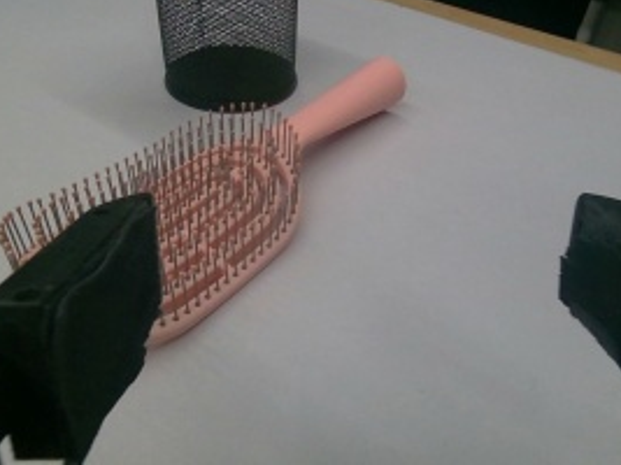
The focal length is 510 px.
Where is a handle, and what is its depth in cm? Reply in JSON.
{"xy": [368, 89], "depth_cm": 28.2}
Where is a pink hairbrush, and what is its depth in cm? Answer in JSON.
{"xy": [217, 173], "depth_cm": 23.6}
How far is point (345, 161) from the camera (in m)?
0.263
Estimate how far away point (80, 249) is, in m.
0.072
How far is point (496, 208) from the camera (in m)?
0.240
